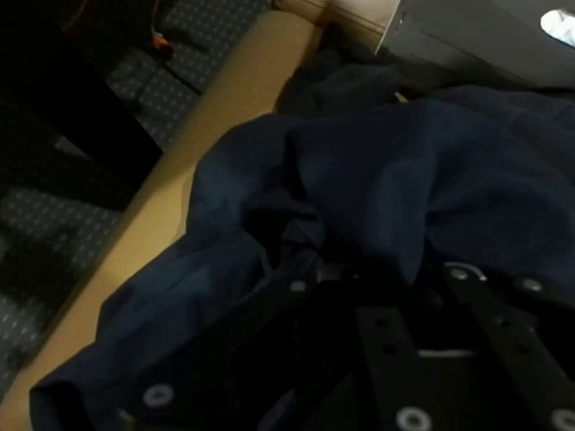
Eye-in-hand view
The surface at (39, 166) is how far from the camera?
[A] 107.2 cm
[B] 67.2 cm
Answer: A
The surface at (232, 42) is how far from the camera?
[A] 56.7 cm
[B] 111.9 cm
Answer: B
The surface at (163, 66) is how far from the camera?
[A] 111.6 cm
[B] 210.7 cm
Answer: A
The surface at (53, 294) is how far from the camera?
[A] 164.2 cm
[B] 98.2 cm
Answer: B
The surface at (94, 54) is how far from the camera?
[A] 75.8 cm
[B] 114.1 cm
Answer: B
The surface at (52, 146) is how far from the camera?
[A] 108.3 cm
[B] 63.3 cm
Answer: A
